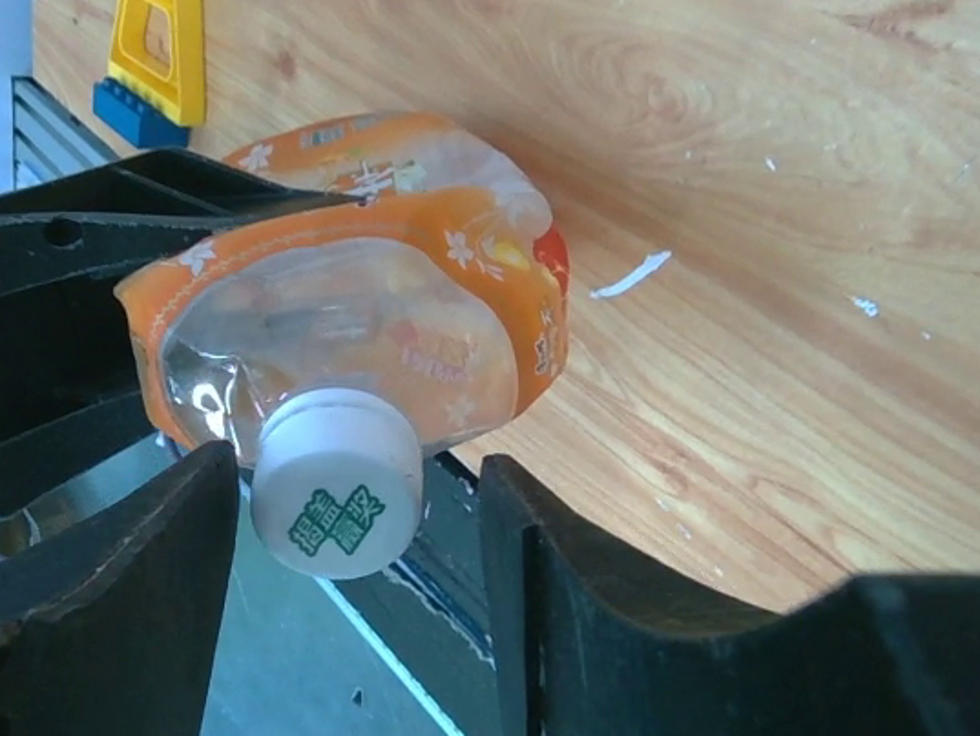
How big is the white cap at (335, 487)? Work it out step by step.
Real span: about 3.3 cm
Endpoints: (335, 389), (335, 578)
Span in pixels = 578 - 389 = 189 px
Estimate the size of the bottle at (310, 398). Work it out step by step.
Real span: about 9.6 cm
Endpoints: (170, 435), (563, 333)
Span in pixels = sqrt((563 - 170)^2 + (435 - 333)^2) = 406 px
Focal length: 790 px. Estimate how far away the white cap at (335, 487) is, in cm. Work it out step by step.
Distance = focal length * real span / span in pixels = 790 * 3.3 / 189 = 13.8 cm
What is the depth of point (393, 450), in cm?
13.3
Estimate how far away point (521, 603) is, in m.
0.09
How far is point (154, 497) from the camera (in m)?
0.11
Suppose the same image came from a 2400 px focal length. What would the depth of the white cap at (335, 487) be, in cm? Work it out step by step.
Distance = focal length * real span / span in pixels = 2400 * 3.3 / 189 = 41.9 cm
